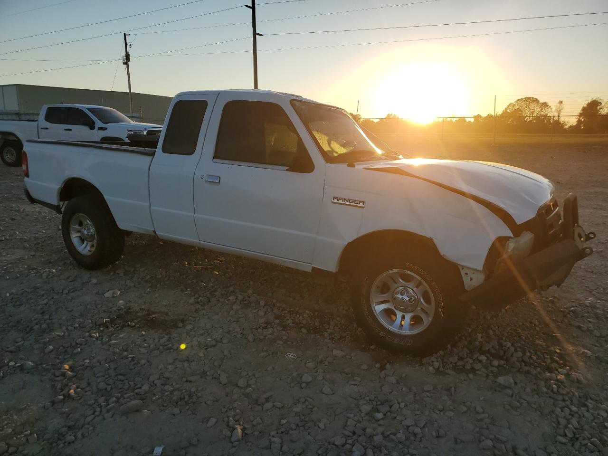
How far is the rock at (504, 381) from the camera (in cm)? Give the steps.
Edge pixels: (495, 380), (514, 382)
Physical span ≈ 13.4 cm
Span in pixels = √((514 - 495)² + (382 - 380)²) = 19 px
Focal length ≈ 410 px
Depth = focal length × physical span / span in pixels = 410 × 13.4 / 19 = 289.2 cm
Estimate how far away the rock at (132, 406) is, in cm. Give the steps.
Edge pixels: (119, 409), (142, 403)
Physical span ≈ 15.3 cm
Span in pixels = √((142 - 119)² + (409 - 403)²) = 24 px
Depth = focal length × physical span / span in pixels = 410 × 15.3 / 24 = 261.4 cm
